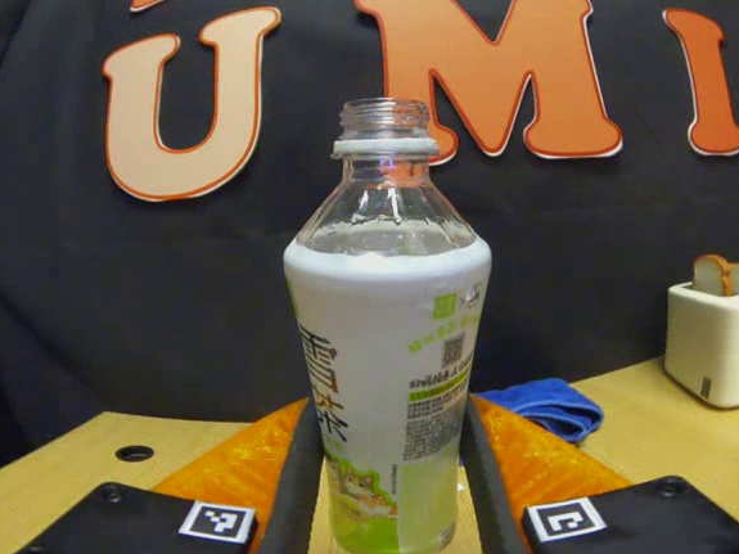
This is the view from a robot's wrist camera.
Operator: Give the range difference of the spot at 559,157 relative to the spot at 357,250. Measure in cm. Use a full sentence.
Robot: The distance from the camera to the spot at 559,157 minus the distance to the spot at 357,250 comes out to 37.0 cm.
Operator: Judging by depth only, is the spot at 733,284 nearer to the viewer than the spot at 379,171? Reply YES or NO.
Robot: NO.
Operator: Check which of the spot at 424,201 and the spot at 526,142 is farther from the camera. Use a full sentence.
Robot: From the camera's viewpoint, the farther of the spot at 424,201 and the spot at 526,142 is the spot at 526,142.
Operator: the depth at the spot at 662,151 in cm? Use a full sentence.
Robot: The spot at 662,151 is at a depth of 46.7 cm.
